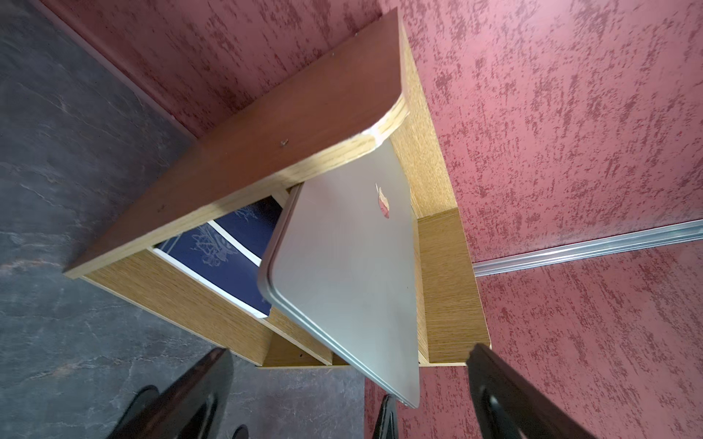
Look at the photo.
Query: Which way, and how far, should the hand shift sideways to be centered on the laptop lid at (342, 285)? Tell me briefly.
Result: Around 0.4 centimeters left.
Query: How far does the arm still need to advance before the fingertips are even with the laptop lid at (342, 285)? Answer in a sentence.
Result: I'd say 5.5 centimeters.
